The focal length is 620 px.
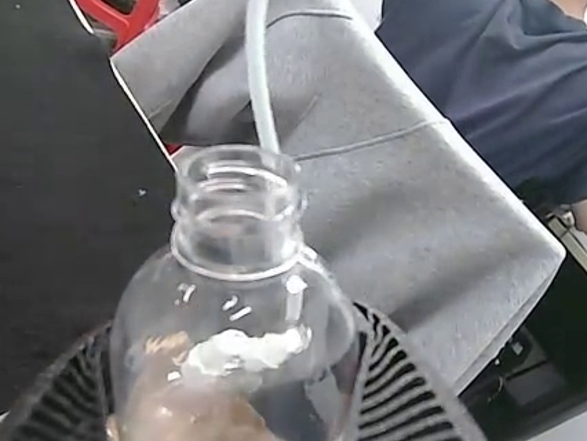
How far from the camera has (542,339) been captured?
1689 mm

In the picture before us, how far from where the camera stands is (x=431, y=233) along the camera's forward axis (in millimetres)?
680

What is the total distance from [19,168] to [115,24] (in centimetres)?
161.4

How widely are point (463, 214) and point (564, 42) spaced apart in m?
0.469

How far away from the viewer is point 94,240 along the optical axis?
1.621 ft

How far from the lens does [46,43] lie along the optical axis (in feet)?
2.006

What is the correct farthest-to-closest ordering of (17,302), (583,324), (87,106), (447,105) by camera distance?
1. (583,324)
2. (447,105)
3. (87,106)
4. (17,302)

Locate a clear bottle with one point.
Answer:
[236, 317]

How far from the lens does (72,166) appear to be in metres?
0.530

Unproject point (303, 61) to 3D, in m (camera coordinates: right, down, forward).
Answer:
(0.012, -0.190, 0.744)

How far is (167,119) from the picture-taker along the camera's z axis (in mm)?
857

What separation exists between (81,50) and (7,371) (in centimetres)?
37.5

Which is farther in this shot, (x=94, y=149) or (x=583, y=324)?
(x=583, y=324)

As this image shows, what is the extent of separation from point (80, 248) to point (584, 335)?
1490mm

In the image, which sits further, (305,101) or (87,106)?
(305,101)

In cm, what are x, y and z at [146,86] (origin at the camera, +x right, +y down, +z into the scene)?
(-19.0, -17.4, 80.0)

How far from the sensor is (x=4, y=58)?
0.559 metres

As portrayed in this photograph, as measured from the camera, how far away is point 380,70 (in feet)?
2.283
